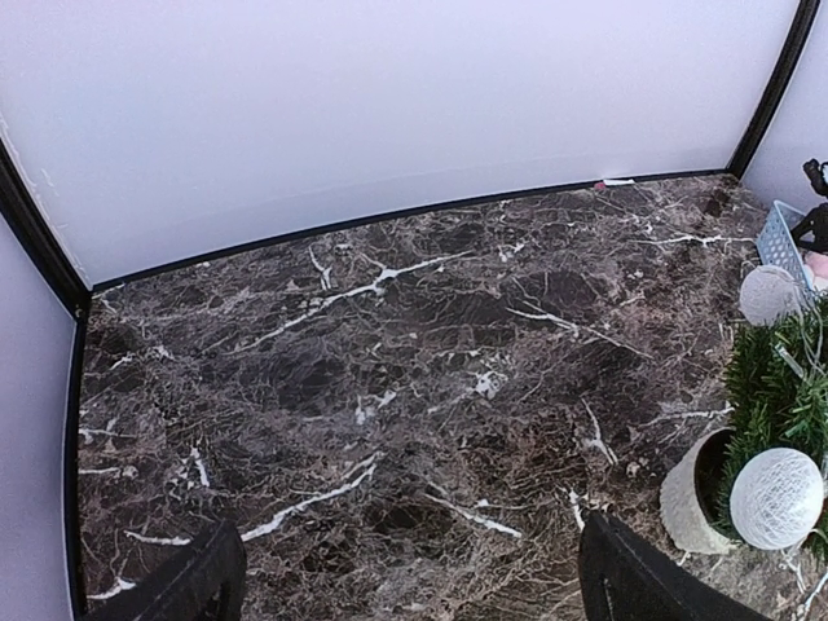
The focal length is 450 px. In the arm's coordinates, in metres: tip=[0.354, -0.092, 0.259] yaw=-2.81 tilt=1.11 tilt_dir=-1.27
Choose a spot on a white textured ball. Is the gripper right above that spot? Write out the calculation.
White textured ball: pixel (760, 492)
Going straight down, the gripper lands at: (394, 599)
Offset right in the image ≈ 0.163 m
Offset up in the image ≈ 0.012 m
Image right, in the arm's axes = (cos(yaw), sin(yaw)) = (cos(-2.81), sin(-2.81)) = (-0.946, -0.326)
Image up, in the arm's axes = (-sin(yaw), cos(yaw)) = (0.326, -0.946)
Move = offset right × image right + offset up × image up = 0.163 × (-0.946, -0.326) + 0.012 × (0.326, -0.946) = (-0.150, -0.064) m
Target = tip + move = (0.354, -0.092) + (-0.150, -0.064) = (0.204, -0.156) m
Length of the move = √((-0.150)² + (-0.064)²) = 0.163 m
Lined up (within 0.02 m)? 0.163 ≥ 0.02, so no
